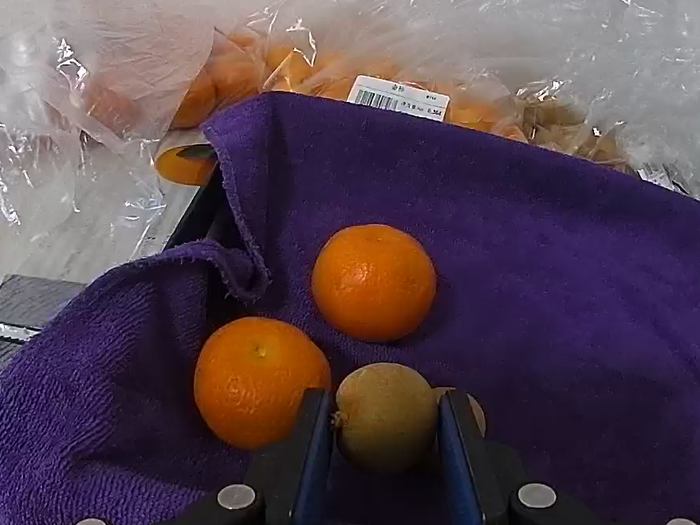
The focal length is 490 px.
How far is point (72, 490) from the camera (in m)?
0.082
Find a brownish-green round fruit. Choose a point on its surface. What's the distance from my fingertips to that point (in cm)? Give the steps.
Where the fingertips would meet: pixel (386, 405), depth ≈ 13.1 cm
Brownish-green round fruit: pixel (384, 425), depth ≈ 11.0 cm
Ahead = object depth - fingertip depth = 11.0 - 13.1 = -2.1 cm
Right of the fingertips ≈ 0.0 cm
Down from the fingertips ≈ 0.0 cm
Total distance = √(ahead² + right² + down²) = √((-2.1)² + 0.0² + 0.0²) = 2.1 cm
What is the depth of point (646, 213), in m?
0.260
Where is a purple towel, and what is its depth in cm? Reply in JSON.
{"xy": [552, 244], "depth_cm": 24.5}
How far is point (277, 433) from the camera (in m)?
0.125
